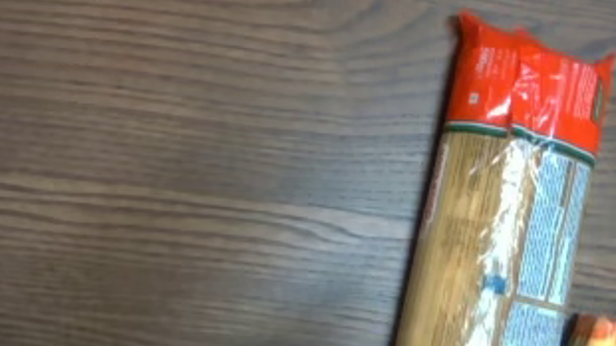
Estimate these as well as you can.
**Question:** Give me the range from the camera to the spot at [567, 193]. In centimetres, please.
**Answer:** 32.0 cm

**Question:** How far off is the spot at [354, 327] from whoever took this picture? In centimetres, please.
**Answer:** 34.1 cm

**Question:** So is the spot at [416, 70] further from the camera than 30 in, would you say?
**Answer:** no

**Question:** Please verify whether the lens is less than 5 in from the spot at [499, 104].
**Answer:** no

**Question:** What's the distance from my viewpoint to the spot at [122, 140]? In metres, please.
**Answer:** 0.354 m

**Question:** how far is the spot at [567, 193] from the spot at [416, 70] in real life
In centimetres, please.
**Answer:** 10.8 cm

